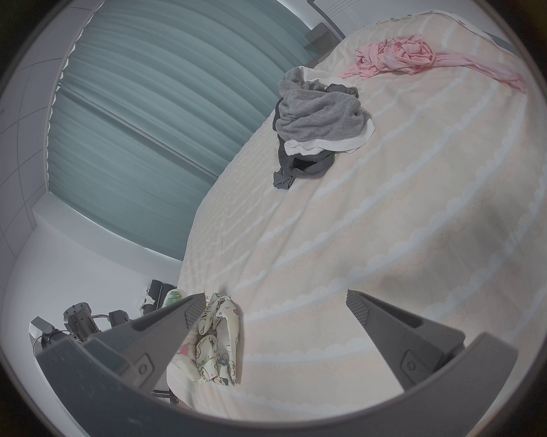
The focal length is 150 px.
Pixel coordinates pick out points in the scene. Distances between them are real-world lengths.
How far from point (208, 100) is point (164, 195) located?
111.1cm

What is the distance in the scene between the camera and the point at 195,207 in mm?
1676

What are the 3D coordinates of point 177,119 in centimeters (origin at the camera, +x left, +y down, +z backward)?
(85.2, -88.5, -104.5)

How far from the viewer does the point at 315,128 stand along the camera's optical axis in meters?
0.286

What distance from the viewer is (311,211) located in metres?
0.263

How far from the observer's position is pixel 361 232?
180 mm

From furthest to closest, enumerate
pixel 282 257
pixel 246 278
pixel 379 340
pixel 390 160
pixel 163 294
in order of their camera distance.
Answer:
pixel 163 294
pixel 246 278
pixel 282 257
pixel 390 160
pixel 379 340

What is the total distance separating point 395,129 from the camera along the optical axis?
189 millimetres

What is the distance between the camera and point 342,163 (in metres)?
0.257

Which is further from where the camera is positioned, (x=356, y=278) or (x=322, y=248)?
(x=322, y=248)

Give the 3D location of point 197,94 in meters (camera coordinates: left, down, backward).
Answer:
(0.638, -1.056, -0.961)

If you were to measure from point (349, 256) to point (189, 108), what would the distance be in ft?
5.087

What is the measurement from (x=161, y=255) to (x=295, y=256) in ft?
8.359

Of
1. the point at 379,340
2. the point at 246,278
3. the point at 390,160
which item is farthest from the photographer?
the point at 246,278

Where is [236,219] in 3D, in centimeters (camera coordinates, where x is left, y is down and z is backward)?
(13.1, 0.3, -52.0)

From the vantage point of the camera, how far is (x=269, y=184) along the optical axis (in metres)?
0.442

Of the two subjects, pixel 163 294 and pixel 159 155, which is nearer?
pixel 159 155

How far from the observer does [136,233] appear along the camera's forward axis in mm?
1656

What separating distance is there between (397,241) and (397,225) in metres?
0.019

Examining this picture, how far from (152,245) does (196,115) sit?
191.5 cm

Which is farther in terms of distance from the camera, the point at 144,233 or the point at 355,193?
the point at 144,233

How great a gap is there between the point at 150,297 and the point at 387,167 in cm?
256.2

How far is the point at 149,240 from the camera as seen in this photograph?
5.904 feet
